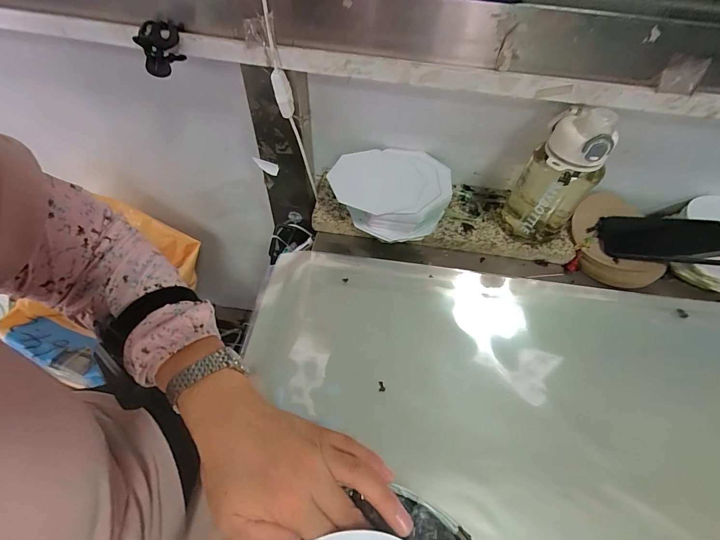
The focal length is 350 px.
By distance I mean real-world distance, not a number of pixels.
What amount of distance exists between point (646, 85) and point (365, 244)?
1.339 feet

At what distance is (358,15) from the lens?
38.4cm

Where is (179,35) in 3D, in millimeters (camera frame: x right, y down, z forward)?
(-214, -279, 413)

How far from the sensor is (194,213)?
2.499ft

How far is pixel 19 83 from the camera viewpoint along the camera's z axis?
0.61m

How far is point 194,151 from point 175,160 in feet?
0.19

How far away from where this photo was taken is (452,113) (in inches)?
19.37

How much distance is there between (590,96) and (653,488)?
44.2cm

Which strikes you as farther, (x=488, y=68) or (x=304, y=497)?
(x=488, y=68)

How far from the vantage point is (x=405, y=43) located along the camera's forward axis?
0.41 m

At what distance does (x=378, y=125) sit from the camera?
21.17 inches

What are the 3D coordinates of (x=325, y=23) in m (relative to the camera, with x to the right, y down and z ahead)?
(-0.039, -0.280, 0.395)

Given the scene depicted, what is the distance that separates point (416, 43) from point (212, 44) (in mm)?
244

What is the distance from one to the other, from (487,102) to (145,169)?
642mm

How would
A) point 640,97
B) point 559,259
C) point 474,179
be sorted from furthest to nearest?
point 474,179 → point 559,259 → point 640,97

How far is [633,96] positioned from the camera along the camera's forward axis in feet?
1.34

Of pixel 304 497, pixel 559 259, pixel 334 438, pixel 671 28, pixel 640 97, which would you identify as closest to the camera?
pixel 304 497

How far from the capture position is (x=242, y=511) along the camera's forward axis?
8.83 inches

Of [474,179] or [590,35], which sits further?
[474,179]

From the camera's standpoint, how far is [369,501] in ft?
0.81

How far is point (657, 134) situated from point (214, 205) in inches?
30.70

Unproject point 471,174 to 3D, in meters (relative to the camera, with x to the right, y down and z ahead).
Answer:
(0.195, -0.167, 0.605)

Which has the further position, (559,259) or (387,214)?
(559,259)
